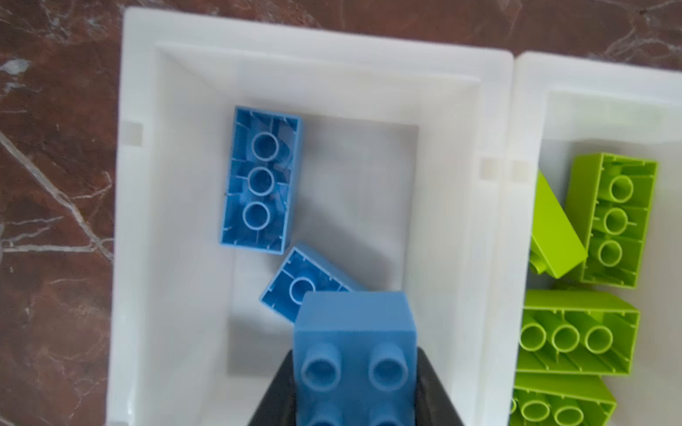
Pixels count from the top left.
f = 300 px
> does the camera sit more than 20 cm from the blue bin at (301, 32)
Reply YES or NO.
NO.
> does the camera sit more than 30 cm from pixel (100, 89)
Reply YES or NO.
NO.
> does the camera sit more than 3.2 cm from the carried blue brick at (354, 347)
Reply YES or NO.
YES.
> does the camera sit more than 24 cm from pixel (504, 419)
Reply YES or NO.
NO.
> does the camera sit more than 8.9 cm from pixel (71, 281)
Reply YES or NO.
YES.
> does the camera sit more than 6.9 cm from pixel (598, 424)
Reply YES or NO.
YES.
